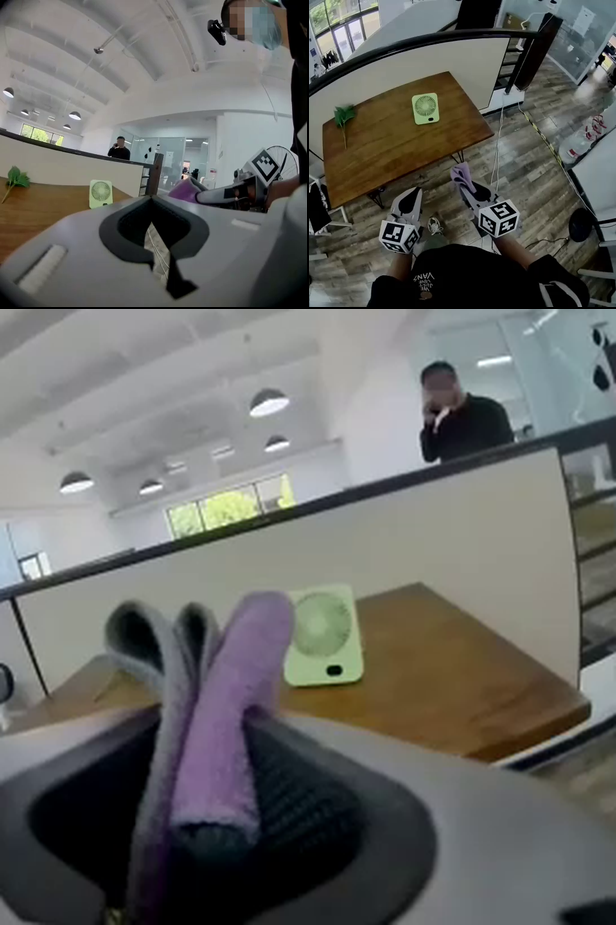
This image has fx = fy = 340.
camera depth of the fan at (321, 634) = 0.6 m
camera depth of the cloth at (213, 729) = 0.1 m
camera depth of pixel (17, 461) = 3.8 m
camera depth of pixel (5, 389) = 2.5 m
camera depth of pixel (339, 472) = 5.7 m
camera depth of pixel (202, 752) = 0.1 m
